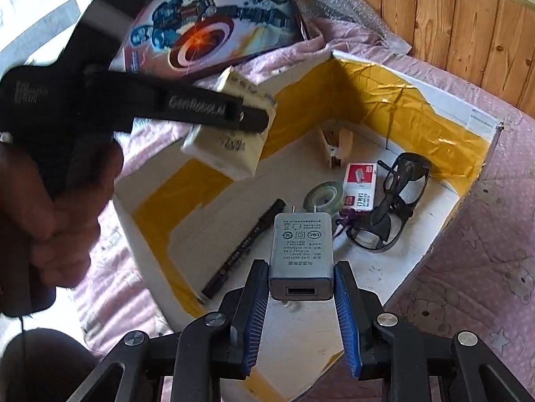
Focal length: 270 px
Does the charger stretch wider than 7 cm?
no
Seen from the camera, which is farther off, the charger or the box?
the box
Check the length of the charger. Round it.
approx. 4 cm
